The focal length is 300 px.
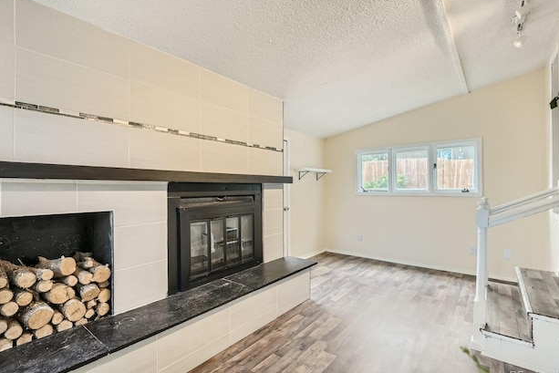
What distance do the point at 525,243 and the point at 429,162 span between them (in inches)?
59.1

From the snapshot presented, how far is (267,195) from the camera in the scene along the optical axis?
3188 mm

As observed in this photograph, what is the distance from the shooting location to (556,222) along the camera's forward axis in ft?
10.0

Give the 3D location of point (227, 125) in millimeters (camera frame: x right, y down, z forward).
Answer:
(-478, -561, 2733)

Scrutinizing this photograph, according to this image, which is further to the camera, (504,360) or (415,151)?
(415,151)

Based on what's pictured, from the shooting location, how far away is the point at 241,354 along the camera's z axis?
216 centimetres

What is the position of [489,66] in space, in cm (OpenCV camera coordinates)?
(229, -132, 329)

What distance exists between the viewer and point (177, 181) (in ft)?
7.36

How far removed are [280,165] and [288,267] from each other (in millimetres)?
1136

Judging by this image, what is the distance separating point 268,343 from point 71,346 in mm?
1306

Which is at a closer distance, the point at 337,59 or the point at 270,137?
the point at 337,59

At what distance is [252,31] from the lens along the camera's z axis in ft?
6.94

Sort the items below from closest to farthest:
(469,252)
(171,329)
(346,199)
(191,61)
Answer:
(171,329)
(191,61)
(469,252)
(346,199)

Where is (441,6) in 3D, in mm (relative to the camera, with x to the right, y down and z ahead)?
(1158, -1282, 2146)

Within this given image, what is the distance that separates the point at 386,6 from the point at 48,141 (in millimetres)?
2287

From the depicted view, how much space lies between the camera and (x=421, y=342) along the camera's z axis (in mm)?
2325

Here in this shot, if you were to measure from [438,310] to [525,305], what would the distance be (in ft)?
2.88

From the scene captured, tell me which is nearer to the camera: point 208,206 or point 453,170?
point 208,206

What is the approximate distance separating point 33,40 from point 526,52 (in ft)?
13.7

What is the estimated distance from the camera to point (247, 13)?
6.30 ft

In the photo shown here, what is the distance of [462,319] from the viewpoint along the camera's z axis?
2.73 m

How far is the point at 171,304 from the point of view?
2112 millimetres

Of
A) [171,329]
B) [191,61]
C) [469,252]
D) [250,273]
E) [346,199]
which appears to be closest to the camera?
[171,329]
